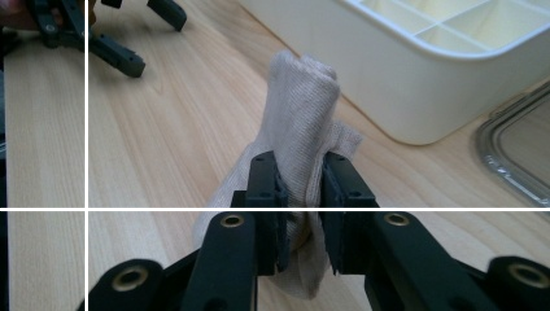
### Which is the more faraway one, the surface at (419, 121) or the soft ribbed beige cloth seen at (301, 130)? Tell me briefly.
The surface at (419, 121) lies farther out.

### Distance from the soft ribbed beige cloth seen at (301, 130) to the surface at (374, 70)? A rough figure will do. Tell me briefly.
It comes to 11 cm.

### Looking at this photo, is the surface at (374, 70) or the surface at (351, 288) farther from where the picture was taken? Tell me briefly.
The surface at (374, 70) is more distant.

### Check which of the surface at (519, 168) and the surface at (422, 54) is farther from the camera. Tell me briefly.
The surface at (519, 168) is farther.

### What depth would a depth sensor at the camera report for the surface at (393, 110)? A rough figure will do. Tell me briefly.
Its depth is about 18 cm.

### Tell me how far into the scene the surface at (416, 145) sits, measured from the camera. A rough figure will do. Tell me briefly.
The surface at (416, 145) sits about 19 cm away.

